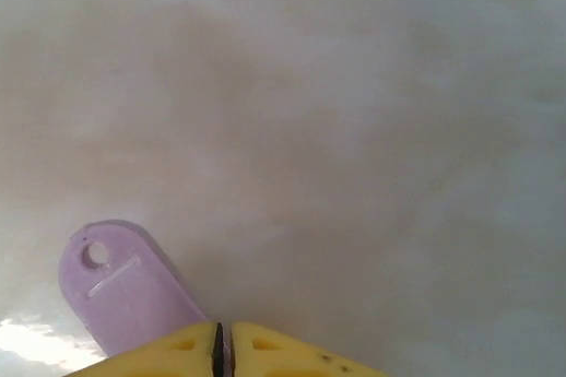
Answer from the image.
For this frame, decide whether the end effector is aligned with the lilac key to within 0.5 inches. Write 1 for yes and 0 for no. 0
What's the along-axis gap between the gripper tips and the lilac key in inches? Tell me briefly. The lilac key: 0.3 inches.
